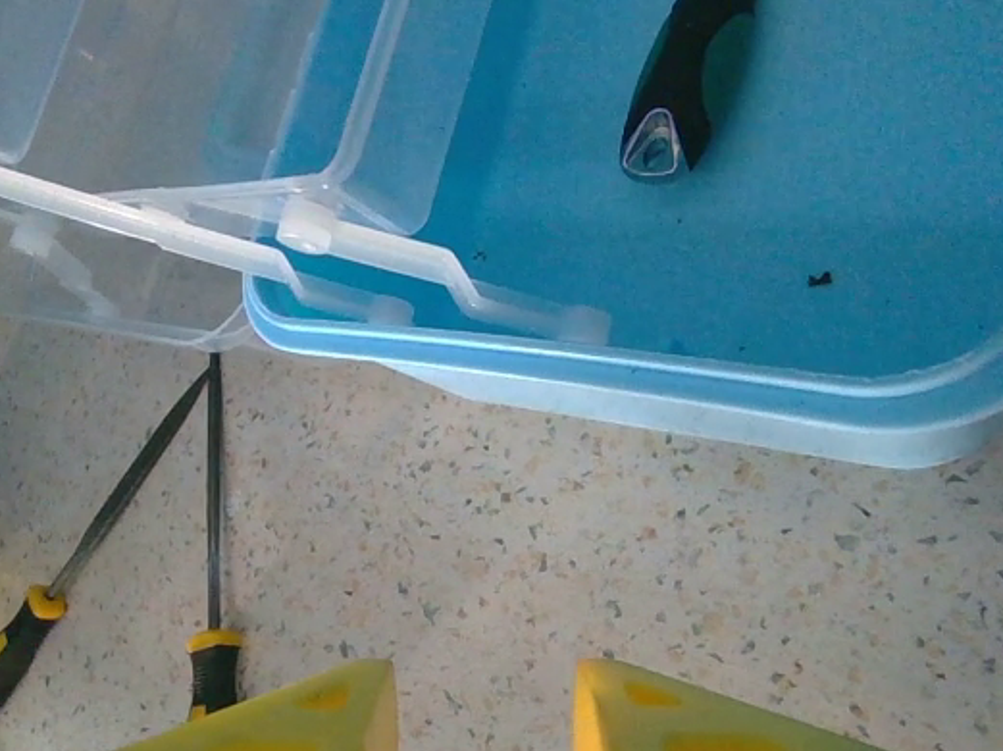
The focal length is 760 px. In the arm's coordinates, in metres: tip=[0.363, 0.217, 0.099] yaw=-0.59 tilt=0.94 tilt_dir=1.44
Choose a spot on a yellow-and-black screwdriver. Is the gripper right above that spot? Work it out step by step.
Yellow-and-black screwdriver: at (4, 657)
Where the gripper would land: (695, 694)
Error right in the image ≈ -0.269 m
Error up in the image ≈ 0.015 m
Image right, in the arm's axes = (cos(yaw), sin(yaw)) = (cos(-0.59), sin(-0.59)) = (0.831, -0.556)
Image up, in the arm's axes = (-sin(yaw), cos(yaw)) = (0.556, 0.831)
Move = error right · image right + error up · image up = -0.269 · (0.831, -0.556) + 0.015 · (0.556, 0.831) = (-0.215, 0.162) m
Goal = tip + move = (0.363, 0.217) + (-0.215, 0.162) = (0.148, 0.379) m
Length of the move = √((-0.215)² + 0.162²) = 0.269 m
Lined up (within 0.02 m)? 0.269 ≥ 0.02, so no
